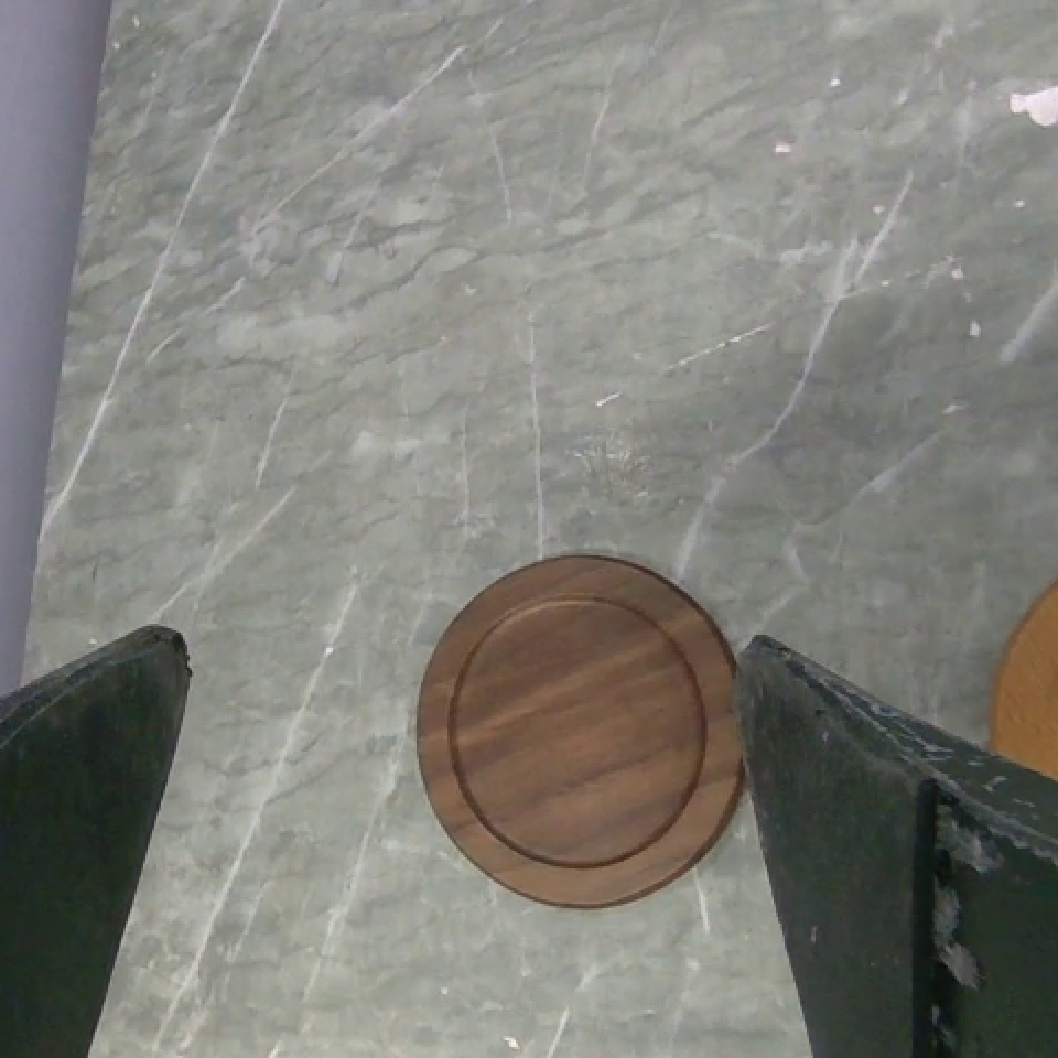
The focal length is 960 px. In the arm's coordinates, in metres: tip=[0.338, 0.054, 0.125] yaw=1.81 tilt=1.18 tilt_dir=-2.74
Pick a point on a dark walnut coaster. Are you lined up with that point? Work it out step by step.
Dark walnut coaster: at (576, 699)
Where the gripper would land if lowered vertically: (617, 704)
Error right in the image: about -0.012 m
Error up in the image: about 0.002 m
Image right, in the arm's axes = (cos(yaw), sin(yaw)) = (cos(1.81), sin(1.81)) = (-0.237, 0.972)
Image up, in the arm's axes = (-sin(yaw), cos(yaw)) = (-0.972, -0.237)
Move = error right * image right + error up * image up = -0.012 * (-0.237, 0.972) + 0.002 * (-0.972, -0.237) = (0.001, -0.012) m
New position = tip + move = (0.338, 0.054) + (0.001, -0.012) = (0.339, 0.042) m
Distance to move = sqrt(0.001^2 + (-0.012)^2) = 0.012 m
Lined up (within 0.02 m)? 0.012 < 0.02, so yes
